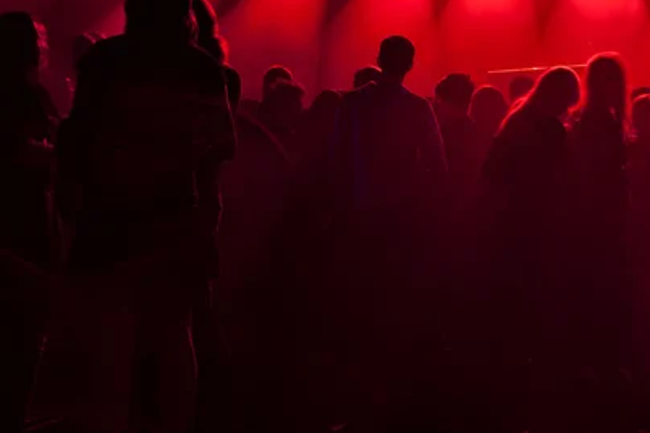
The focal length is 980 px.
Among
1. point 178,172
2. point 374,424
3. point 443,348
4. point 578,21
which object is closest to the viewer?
point 178,172

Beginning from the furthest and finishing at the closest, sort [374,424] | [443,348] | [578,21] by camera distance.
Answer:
[578,21] > [443,348] > [374,424]

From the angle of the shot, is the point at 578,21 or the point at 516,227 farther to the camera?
the point at 578,21

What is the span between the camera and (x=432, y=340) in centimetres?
512

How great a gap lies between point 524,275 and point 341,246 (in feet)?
3.03

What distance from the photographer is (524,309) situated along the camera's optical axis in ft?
16.4

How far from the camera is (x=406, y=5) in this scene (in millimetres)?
13225

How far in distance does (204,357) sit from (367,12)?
995 cm

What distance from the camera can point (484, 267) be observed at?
17.9 feet

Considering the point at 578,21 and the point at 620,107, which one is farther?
the point at 578,21

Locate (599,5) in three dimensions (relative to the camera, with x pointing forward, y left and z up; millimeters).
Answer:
(12730, -3564, 2746)

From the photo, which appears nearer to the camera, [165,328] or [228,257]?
[165,328]

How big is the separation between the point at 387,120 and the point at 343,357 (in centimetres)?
136

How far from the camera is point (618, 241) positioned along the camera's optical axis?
469 cm

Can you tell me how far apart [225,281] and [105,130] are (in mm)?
1696

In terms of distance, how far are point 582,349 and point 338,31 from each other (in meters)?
9.04

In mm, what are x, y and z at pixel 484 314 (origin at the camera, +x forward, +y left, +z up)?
(5448, -883, -542)

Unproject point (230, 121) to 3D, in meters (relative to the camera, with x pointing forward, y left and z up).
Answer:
(3.28, 0.32, 0.32)

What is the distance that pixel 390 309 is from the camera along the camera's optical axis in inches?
191

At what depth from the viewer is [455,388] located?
202 inches

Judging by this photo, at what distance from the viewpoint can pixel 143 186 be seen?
313 cm

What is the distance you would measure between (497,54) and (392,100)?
8774 millimetres

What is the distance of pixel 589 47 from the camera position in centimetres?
1258
